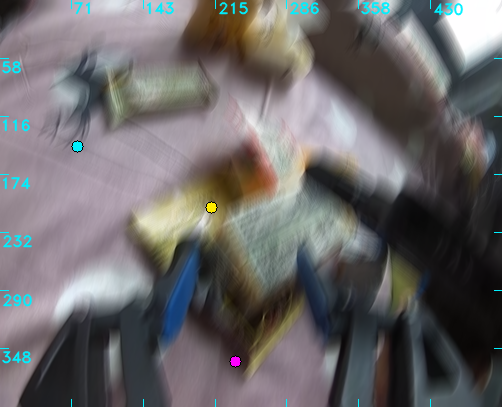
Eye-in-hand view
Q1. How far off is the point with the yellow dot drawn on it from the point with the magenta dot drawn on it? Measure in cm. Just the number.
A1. 10.6

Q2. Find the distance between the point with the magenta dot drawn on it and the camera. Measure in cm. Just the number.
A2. 11.9

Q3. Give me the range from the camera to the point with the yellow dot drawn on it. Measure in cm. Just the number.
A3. 15.0

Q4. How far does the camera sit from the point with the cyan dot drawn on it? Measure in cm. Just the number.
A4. 11.0

